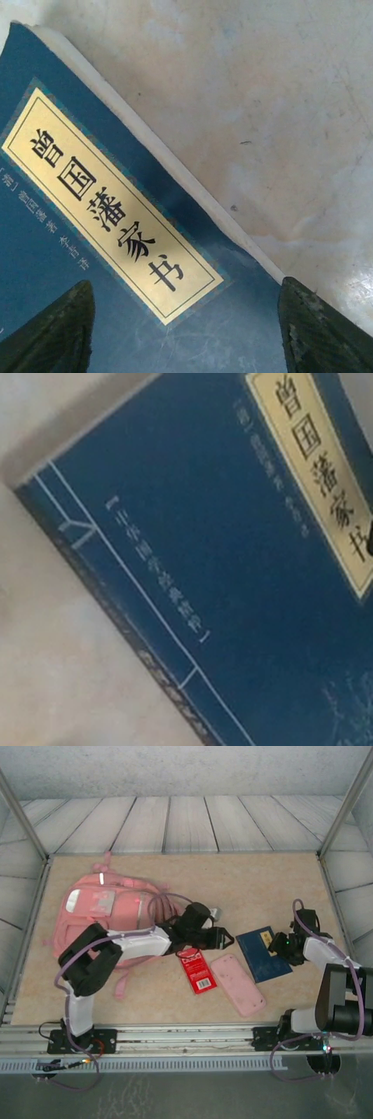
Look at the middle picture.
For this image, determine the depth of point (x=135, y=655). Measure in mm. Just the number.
186
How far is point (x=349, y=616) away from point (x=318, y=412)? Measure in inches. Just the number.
2.8
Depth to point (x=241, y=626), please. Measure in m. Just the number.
0.198
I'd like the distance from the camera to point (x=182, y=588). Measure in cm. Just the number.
18.7
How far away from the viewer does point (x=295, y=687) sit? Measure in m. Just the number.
0.210
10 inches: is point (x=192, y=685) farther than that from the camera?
No.
